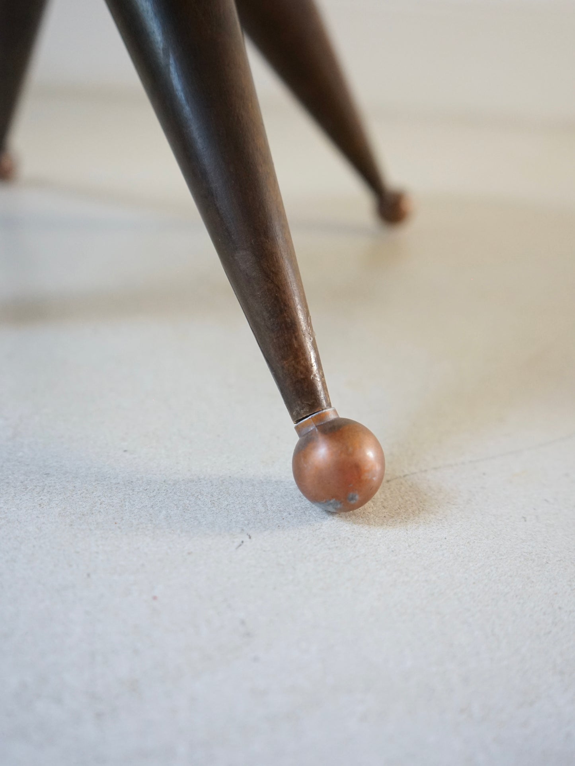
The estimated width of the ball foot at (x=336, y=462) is 26 mm.
